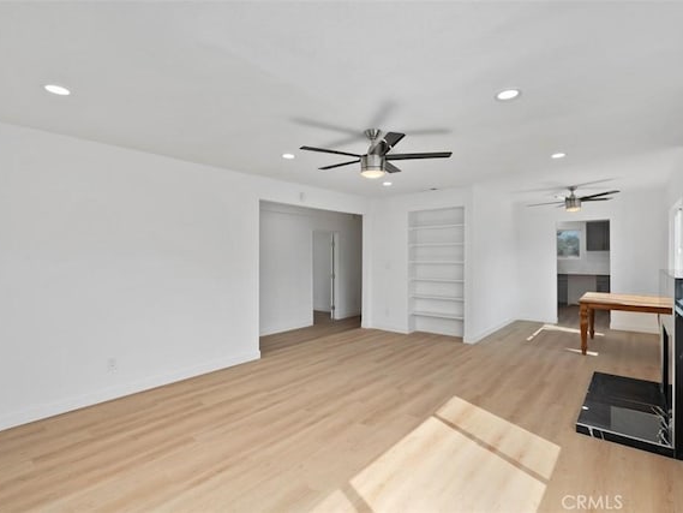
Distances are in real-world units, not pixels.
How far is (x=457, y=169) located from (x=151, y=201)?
12.4 feet

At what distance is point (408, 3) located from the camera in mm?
1623

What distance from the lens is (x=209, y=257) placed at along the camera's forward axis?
15.1ft

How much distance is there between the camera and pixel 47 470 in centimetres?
251

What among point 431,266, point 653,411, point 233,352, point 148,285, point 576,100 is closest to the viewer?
point 576,100

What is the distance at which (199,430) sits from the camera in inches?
120

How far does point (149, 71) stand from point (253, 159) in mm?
2004

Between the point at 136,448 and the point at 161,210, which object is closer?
the point at 136,448

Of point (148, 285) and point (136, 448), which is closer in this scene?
point (136, 448)

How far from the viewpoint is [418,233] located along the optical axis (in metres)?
6.99

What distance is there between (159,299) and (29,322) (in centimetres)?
112

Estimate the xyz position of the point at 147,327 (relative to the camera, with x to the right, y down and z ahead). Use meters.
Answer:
(-2.14, 0.78, 4.02)

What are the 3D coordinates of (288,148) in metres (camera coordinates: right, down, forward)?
(-0.55, -1.14, 3.82)

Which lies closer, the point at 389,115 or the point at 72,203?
the point at 389,115

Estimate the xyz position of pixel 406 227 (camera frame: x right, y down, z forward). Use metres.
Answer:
(1.22, -0.54, 6.78)

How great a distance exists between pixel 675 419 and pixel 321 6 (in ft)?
11.7

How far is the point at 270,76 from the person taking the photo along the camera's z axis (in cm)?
231

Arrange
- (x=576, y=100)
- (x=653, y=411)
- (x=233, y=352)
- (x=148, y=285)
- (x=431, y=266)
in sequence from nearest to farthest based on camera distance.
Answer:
(x=576, y=100)
(x=653, y=411)
(x=148, y=285)
(x=233, y=352)
(x=431, y=266)

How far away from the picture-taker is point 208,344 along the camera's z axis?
15.0 ft

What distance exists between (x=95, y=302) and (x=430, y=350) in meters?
4.36

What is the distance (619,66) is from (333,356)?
440 centimetres

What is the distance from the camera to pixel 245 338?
16.4ft

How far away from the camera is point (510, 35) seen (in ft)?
6.07
